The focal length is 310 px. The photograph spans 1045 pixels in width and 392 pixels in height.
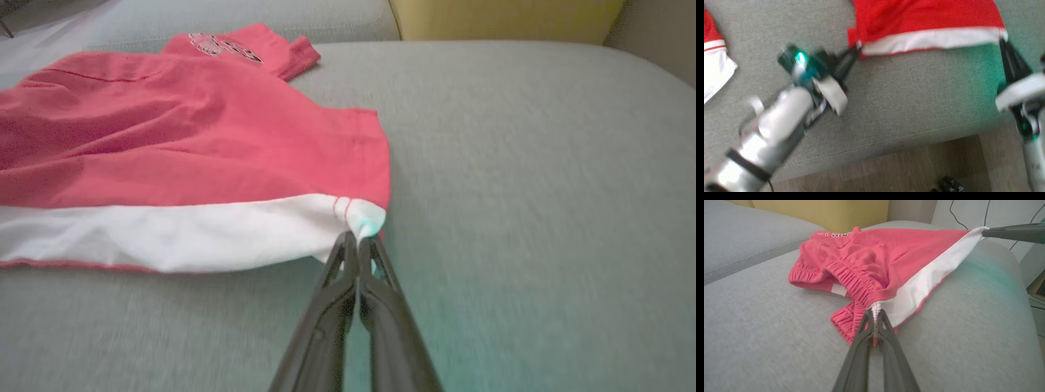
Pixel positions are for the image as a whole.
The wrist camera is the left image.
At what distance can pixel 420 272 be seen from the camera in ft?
0.542

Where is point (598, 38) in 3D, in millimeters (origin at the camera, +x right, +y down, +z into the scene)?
(361, -227, 433)

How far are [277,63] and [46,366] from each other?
26.9 centimetres

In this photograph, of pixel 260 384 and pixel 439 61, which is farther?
pixel 439 61

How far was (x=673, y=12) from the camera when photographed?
1.127 feet

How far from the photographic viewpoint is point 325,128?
20.5 cm

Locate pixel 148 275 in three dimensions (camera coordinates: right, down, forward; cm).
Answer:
(-10.3, 4.1, 16.5)

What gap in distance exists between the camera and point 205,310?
0.514 ft

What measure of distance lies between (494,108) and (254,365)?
0.812 ft

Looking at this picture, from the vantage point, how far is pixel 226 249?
0.149 m

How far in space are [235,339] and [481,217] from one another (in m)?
0.145

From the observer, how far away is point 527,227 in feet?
0.587

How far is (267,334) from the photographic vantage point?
0.150 m

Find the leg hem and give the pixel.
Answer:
(359,217)

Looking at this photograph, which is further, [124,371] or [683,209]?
[683,209]

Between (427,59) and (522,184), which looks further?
(427,59)

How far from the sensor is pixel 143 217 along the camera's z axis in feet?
0.538

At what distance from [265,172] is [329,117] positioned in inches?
2.69
